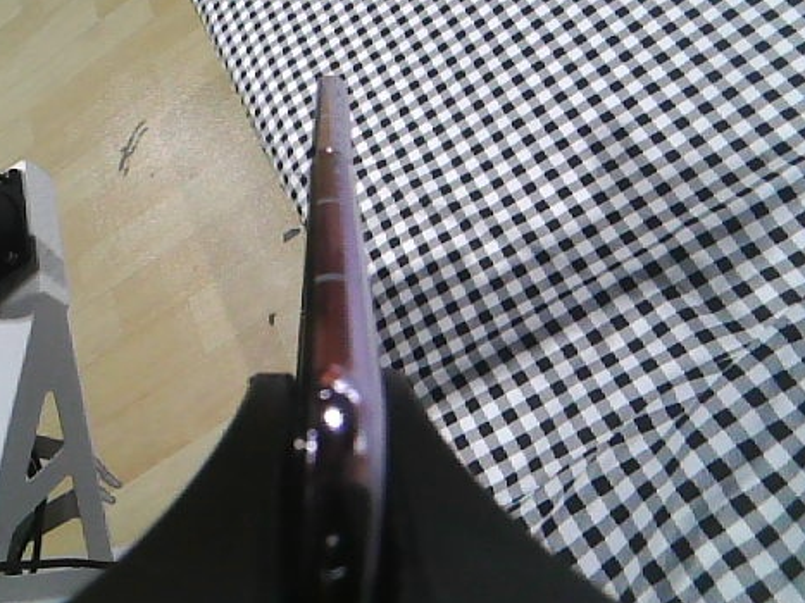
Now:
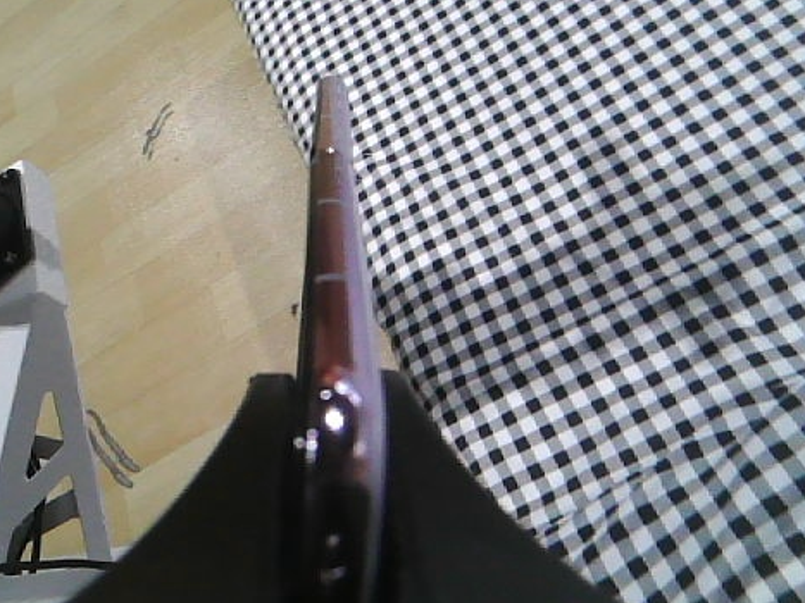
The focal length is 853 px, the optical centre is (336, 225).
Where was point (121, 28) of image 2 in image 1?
[95, 48]
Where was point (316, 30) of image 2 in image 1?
[281, 39]
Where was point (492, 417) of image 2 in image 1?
[457, 405]
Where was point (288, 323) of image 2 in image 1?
[266, 331]
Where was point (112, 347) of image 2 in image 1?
[92, 362]
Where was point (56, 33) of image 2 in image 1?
[29, 55]
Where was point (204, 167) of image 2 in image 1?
[179, 182]
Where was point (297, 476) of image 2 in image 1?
on the gripper
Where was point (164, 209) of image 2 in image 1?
[141, 224]
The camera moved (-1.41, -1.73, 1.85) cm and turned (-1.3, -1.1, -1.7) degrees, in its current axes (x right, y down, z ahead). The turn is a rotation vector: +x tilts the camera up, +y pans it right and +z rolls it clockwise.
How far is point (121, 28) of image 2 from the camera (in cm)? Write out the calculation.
Same point in image 1: (95, 48)
Lens distortion: small
Corrected for the turn = (95, 48) rotated by (1.3, 1.1, 1.7) degrees = (117, 22)
Parallax in y = 22 − 28 = -6 px, too small to triangulate
Depth ≈ 197.4 cm
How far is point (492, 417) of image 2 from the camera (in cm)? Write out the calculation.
Same point in image 1: (457, 405)
Lens distortion: small
Corrected for the turn = (457, 405) rotated by (1.3, 1.1, 1.7) degrees = (468, 389)
Parallax in y = 389 − 417 = -28 px
Pixels from centre = 389 − 225 = 164 px
Depth = (focal length × move down − pixels from centre × move ahead) ÷ parallax = (853 × (-1.73) − 164 × 1.85) ÷ (-28) = (-1475.69 − 303.4) ÷ (-28) = -1779.09 ÷ (-28) = 63.5 cm
